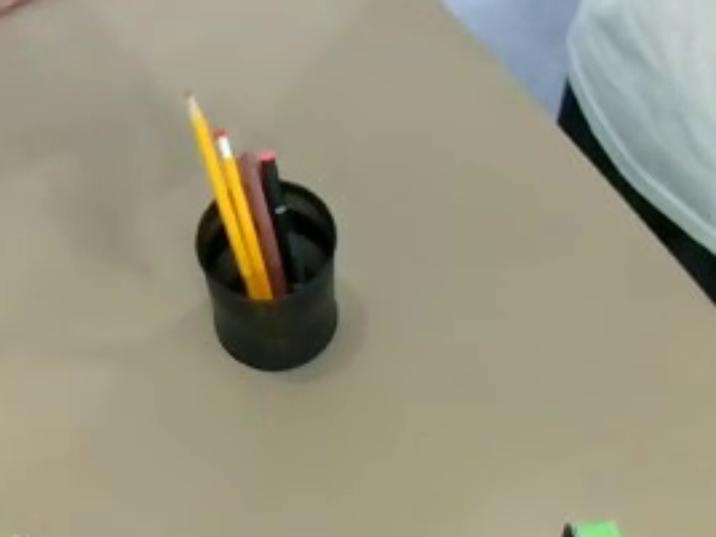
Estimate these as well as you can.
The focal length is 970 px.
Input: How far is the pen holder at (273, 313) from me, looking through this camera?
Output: 55.9 centimetres
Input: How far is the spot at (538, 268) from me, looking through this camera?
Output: 66.0 centimetres
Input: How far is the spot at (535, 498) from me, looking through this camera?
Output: 57.9 centimetres
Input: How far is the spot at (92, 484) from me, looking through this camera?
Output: 58.0 centimetres
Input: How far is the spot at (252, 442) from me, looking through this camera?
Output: 59.6 centimetres
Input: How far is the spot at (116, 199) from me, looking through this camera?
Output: 68.7 centimetres
